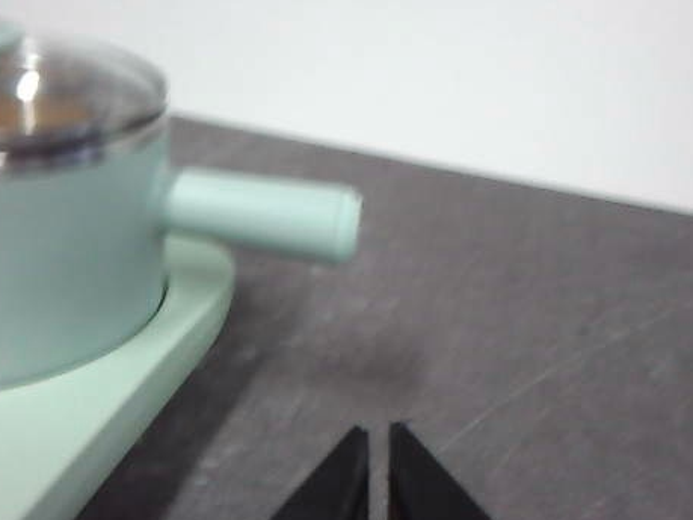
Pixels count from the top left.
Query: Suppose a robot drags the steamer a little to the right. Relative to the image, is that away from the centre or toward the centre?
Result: toward the centre
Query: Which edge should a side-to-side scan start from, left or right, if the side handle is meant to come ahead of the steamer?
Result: right
